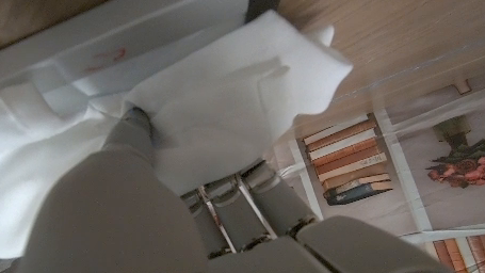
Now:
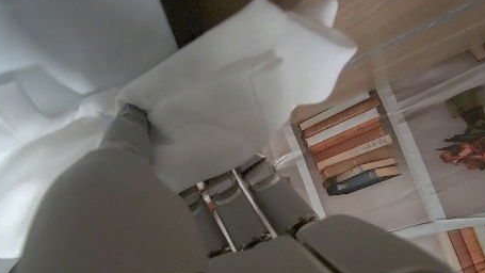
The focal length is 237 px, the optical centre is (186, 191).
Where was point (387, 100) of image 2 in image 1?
[383, 123]
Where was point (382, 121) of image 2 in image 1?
[378, 140]
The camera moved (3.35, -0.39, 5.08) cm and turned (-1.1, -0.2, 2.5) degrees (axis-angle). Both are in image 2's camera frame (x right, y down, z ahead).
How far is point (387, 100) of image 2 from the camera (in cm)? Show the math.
In image 1: (383, 123)
Lens distortion: small, but non-square pixels can throw off triangulation
Depth ≈ 42.4 cm
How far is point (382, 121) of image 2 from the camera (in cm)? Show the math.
In image 1: (378, 140)
Lens distortion: small, but non-square pixels can throw off triangulation
Depth ≈ 43.2 cm
